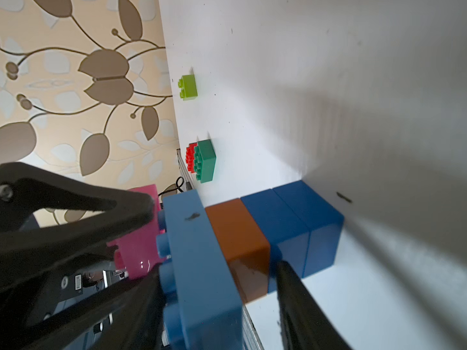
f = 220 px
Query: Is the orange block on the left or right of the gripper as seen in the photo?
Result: right
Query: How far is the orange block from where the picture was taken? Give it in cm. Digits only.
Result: 8.1
